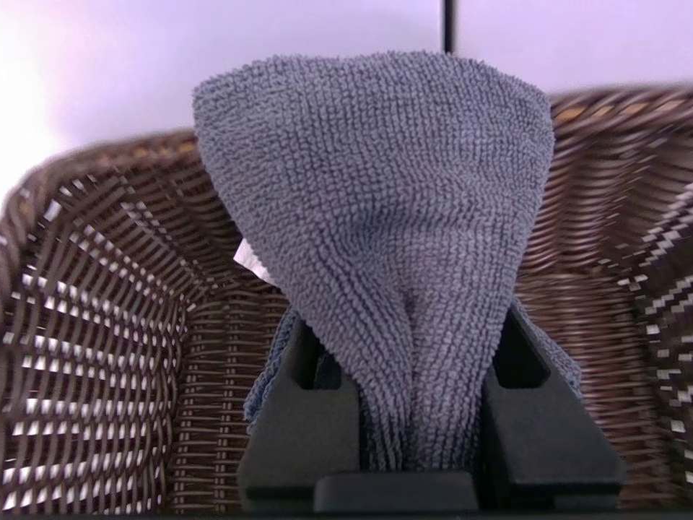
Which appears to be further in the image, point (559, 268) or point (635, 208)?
point (559, 268)

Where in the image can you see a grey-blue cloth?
(375, 181)

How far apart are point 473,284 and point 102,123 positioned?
186 millimetres

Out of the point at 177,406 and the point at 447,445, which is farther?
the point at 177,406

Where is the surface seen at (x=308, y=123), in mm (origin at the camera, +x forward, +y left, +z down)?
(83, 7, -24)

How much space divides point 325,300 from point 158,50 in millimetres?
134

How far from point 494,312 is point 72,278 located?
0.602 feet

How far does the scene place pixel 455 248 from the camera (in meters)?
0.082

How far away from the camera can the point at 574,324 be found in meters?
0.225

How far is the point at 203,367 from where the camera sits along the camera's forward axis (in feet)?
0.821

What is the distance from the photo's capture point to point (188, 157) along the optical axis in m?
0.184

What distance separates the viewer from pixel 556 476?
0.207 ft

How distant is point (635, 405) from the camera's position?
0.673 feet

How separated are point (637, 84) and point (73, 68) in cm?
20.9

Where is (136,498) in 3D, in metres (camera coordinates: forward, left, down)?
(0.211, 0.095, 0.108)

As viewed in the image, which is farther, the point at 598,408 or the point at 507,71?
the point at 598,408

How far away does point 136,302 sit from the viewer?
0.228 meters

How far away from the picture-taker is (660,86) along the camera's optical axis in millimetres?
166
